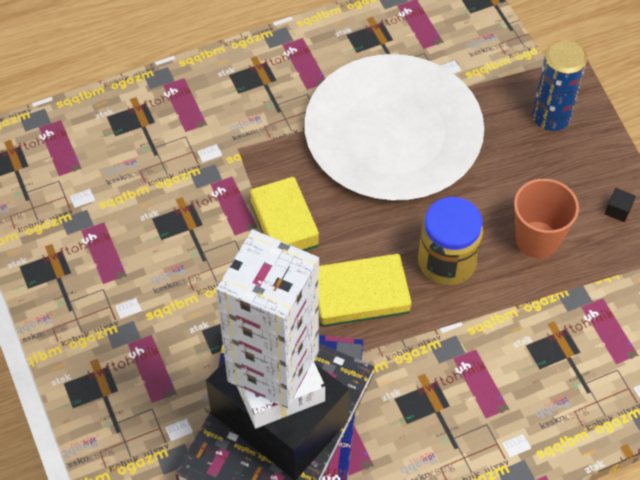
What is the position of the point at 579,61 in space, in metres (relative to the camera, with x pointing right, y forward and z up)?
(0.327, 1.729, 0.225)

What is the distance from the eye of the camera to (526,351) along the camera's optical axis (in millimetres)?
1667

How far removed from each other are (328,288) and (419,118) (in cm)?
30.2

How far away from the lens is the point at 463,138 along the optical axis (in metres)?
1.82

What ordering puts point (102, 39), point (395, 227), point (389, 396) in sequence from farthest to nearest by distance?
point (102, 39)
point (395, 227)
point (389, 396)

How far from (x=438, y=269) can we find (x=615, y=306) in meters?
0.23

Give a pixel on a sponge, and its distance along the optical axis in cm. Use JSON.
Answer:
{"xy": [362, 290], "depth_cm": 167.9}

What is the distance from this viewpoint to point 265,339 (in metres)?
1.32

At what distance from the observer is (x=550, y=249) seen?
1.71 m

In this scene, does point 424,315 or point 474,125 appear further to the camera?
point 474,125

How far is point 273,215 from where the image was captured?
67.97 inches

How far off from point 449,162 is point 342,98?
0.17m

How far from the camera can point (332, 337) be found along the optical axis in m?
1.64

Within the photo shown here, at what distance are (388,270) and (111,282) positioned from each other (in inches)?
13.64

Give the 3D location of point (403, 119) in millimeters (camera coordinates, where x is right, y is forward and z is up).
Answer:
(112, 1842, 162)

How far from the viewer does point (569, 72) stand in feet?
5.66

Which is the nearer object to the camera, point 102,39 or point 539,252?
point 539,252

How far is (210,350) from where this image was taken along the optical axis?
65.63 inches
